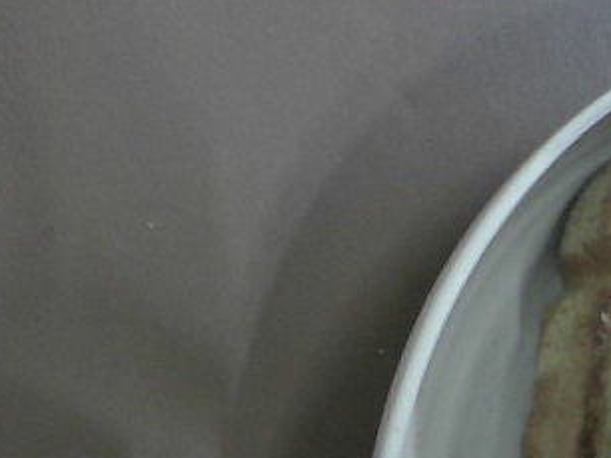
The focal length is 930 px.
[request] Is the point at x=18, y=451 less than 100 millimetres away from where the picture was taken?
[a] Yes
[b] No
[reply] [b]
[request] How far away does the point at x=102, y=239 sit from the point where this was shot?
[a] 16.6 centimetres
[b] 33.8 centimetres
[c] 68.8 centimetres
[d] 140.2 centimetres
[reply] [a]
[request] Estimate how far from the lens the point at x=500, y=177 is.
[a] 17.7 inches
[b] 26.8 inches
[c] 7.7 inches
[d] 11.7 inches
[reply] [c]
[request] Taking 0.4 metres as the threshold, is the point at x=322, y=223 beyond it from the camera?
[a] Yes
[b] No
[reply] [b]
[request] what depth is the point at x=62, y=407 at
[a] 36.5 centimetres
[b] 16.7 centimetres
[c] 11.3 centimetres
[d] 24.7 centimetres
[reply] [b]
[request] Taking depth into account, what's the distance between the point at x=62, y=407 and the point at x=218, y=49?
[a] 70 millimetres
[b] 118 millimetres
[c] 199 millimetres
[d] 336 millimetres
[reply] [a]
